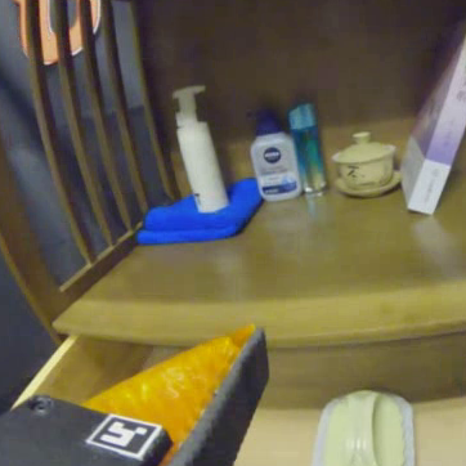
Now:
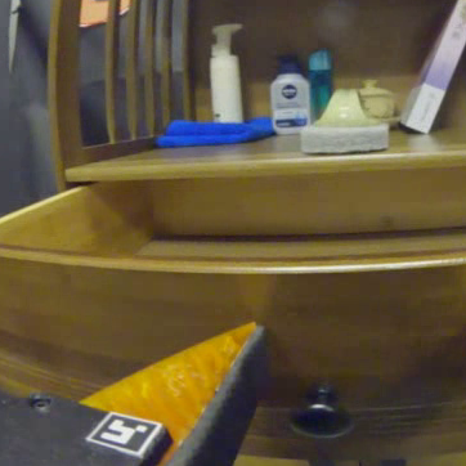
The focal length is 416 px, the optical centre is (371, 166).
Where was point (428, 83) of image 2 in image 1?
[430, 157]
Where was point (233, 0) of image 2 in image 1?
[192, 51]
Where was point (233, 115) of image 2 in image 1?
[214, 194]
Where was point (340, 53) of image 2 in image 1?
[326, 98]
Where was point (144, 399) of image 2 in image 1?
on the gripper
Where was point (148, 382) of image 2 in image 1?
on the gripper
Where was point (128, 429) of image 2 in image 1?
on the gripper
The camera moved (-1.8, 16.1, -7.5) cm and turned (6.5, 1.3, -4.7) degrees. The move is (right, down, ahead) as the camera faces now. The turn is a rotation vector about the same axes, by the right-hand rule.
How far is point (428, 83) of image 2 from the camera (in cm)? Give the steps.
Match in image 1: (430, 157)
Lens distortion: too large to triangulate
Estimated depth ≈ 50.7 cm
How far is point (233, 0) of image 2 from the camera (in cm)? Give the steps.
Match in image 1: (192, 51)
Lens distortion: too large to triangulate
Estimated depth ≈ 62.1 cm
